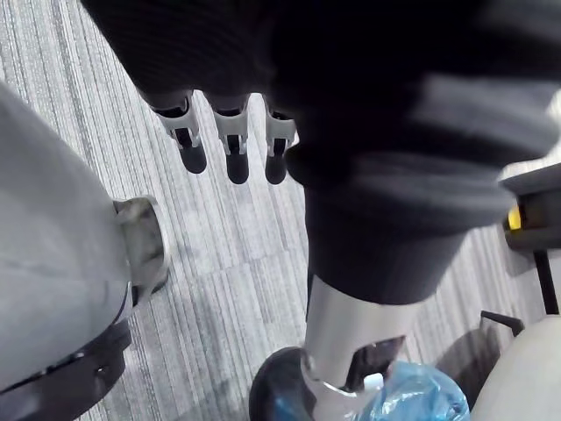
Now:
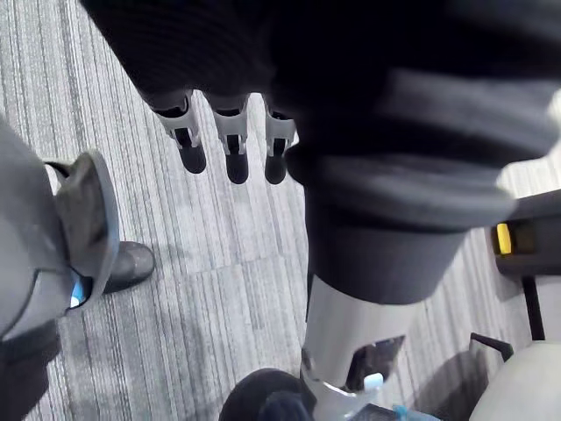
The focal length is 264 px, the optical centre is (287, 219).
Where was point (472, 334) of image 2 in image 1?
[482, 312]
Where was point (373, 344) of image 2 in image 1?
on the gripper
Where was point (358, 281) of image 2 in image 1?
on the gripper
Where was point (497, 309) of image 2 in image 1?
[508, 284]
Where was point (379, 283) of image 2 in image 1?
on the gripper
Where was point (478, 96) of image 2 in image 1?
on the gripper
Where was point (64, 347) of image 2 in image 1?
hidden
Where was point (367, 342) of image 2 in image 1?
on the gripper
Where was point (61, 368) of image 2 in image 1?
hidden
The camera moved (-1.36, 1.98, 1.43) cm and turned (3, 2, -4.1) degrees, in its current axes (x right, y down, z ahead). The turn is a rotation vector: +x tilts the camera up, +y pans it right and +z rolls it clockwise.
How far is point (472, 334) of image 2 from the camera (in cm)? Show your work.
Match in image 1: (482, 312)
Lens distortion: small
Corrected for the turn = (482, 312) rotated by (-3, -2, 4.1) degrees = (465, 339)
Disparity in x = 465 − 472 = -7 px, too small to triangulate
Estimated depth ≈ 80.1 cm
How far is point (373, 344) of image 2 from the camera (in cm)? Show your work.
Match in image 1: it moves with the camera, so can't triangulate
Estimated depth ≈ 7.8 cm
